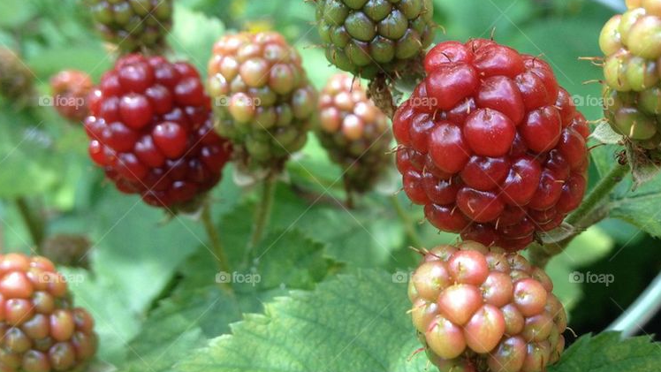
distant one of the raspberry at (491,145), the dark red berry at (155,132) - the dark red berry
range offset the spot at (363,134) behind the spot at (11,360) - 1 in
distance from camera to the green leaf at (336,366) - 6 in
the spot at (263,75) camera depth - 6 in
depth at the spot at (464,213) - 5 in
